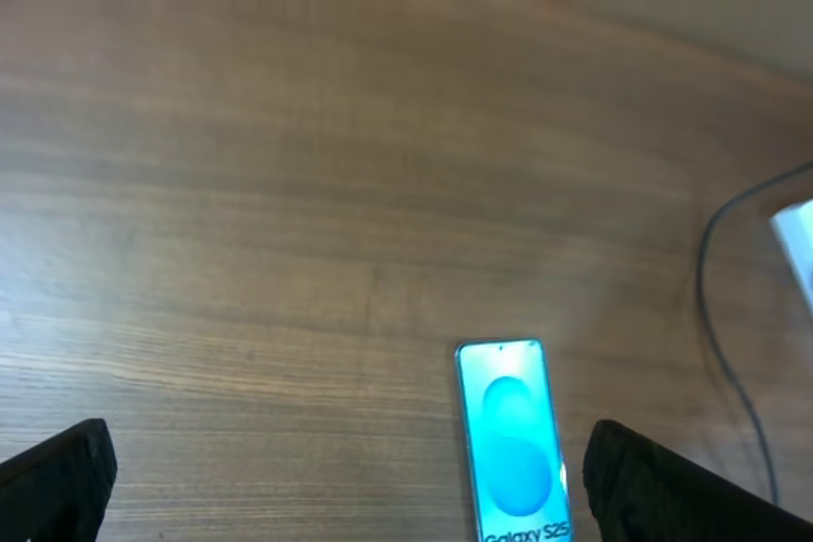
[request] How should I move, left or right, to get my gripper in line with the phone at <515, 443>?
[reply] right
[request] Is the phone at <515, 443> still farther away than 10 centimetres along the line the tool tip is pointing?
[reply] yes
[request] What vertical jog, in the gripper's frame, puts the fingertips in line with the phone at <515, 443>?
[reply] down by 18.6 centimetres
